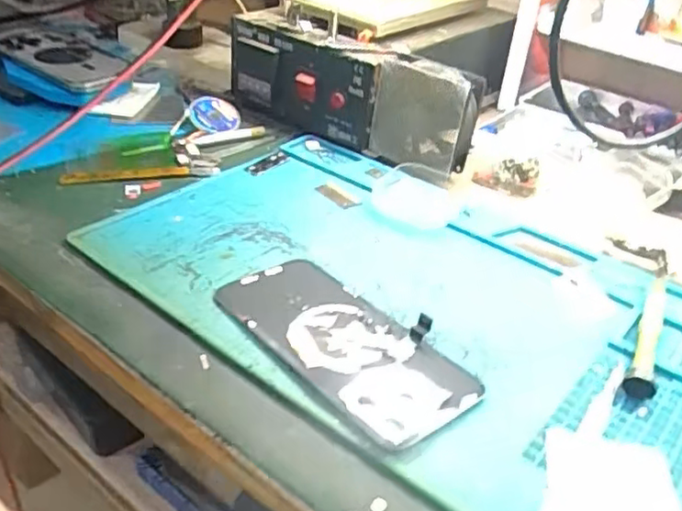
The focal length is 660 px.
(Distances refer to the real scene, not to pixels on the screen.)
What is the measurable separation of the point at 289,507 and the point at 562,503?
0.397ft

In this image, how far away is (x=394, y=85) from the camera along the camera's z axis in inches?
20.34

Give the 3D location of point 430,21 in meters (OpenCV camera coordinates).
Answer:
(0.081, -0.212, 0.608)

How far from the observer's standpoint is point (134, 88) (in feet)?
2.089

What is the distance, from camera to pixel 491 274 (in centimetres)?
43.6

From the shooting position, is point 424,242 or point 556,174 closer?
point 424,242

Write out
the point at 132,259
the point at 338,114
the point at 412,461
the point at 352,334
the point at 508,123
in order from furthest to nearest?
the point at 508,123 → the point at 338,114 → the point at 132,259 → the point at 352,334 → the point at 412,461

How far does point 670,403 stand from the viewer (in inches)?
13.81

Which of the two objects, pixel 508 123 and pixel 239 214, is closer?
pixel 239 214

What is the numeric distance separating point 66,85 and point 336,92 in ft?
0.820

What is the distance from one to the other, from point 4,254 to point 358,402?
0.255 metres

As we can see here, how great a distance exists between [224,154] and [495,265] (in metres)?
0.250

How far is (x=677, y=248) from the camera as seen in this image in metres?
0.487

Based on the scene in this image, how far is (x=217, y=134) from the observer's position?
1.886ft

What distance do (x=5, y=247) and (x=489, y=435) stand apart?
0.322m

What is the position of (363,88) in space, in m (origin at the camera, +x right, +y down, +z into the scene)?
(0.017, -0.134, 0.536)

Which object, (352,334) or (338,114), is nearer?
(352,334)

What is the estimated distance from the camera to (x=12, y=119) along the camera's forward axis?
57.5 centimetres

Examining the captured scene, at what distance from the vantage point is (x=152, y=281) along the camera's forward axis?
405mm

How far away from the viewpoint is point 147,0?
0.836 meters

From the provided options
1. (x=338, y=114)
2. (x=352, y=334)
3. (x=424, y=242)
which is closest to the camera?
(x=352, y=334)

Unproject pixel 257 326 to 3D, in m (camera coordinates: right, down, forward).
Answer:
(-0.048, 0.040, 0.376)

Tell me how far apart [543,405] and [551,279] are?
0.118 meters
